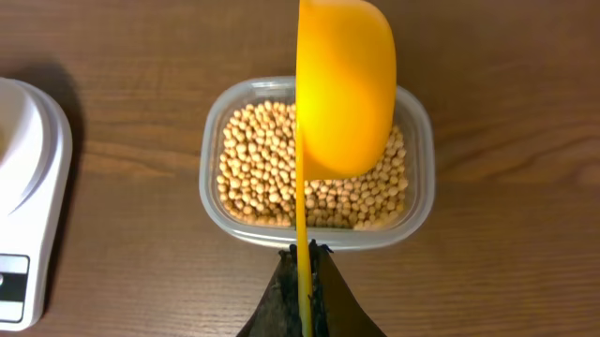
From the lens, the spot at pixel column 32, row 144 is about 10.3 inches away.
From the lens, the spot at pixel column 202, row 72 is about 12.2 inches away.
From the lens, the spot at pixel column 559, row 180 is about 10.5 inches away.
From the lens, the spot at pixel column 218, row 133 is about 8.7 inches away.
From the lens, the spot at pixel column 150, row 318 is about 10.2 inches away.
From the lens, the spot at pixel column 502, row 128 is about 11.0 inches away.
The spot at pixel column 578, row 218 appears at a camera distance of 10.2 inches.
Straight-line distance, the spot at pixel column 578, row 218 to the spot at pixel column 202, row 72: 14.6 inches.
